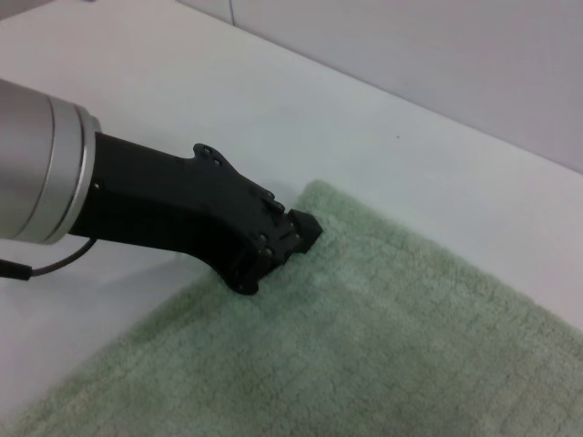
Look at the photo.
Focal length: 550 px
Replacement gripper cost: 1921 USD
**Question:** distance camera point (500, 32)
In millimeters, please.
**Answer:** 346 mm

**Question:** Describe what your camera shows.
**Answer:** A black gripper on a silver arm is touching a pale green, fluffy cloth spread on a white surface.

**Question:** what depth is point (29, 69) at
In millimeters, please.
**Answer:** 507 mm

**Question:** I'd like to know the distance between the towel at (393, 346) and point (216, 348). In millimeters, please.
**Answer:** 88 mm

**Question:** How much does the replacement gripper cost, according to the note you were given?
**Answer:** The replacement gripper costs 1921 USD.

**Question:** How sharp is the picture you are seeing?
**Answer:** Slightly soft and grainy

**Question:** Looking at this photo, is point (216, 348) or point (395, 100) farther from where the picture was taken?
**Answer:** Point (395, 100)

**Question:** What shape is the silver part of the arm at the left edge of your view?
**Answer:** Cylindrical

